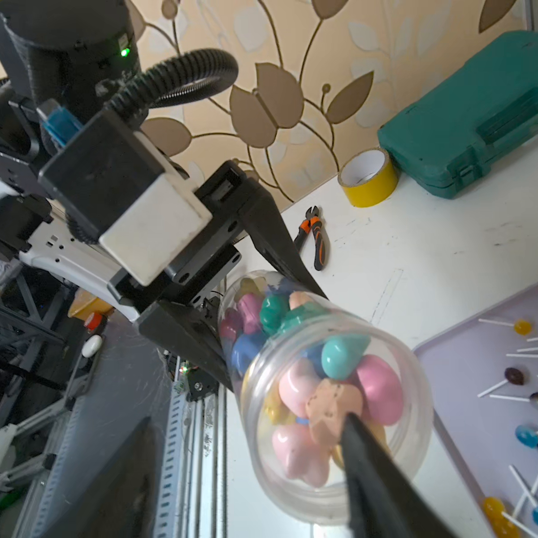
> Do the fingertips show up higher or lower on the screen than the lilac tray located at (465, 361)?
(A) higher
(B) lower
B
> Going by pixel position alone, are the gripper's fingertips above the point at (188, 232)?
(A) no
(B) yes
A
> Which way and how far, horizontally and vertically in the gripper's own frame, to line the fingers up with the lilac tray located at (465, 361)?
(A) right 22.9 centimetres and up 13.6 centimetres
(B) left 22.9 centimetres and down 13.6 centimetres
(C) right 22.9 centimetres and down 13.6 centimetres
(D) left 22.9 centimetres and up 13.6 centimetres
C
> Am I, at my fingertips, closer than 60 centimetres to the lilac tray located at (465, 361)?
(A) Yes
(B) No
A
